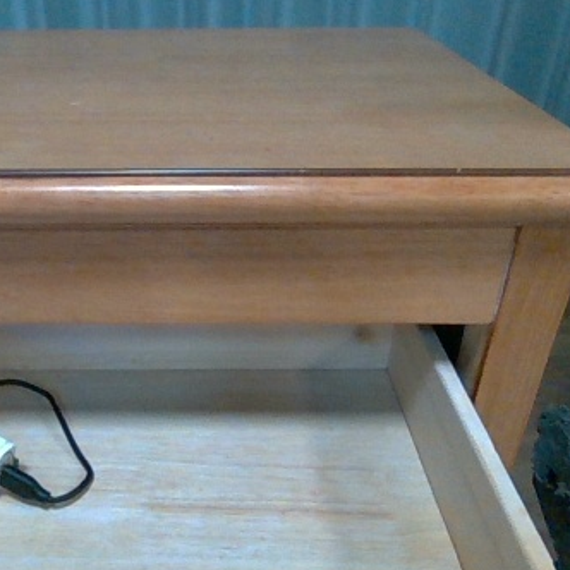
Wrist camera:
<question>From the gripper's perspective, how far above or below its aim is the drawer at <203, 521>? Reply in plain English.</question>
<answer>Estimate: 235mm down.</answer>
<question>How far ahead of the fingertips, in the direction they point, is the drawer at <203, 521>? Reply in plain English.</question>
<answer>197mm along the approach axis.</answer>
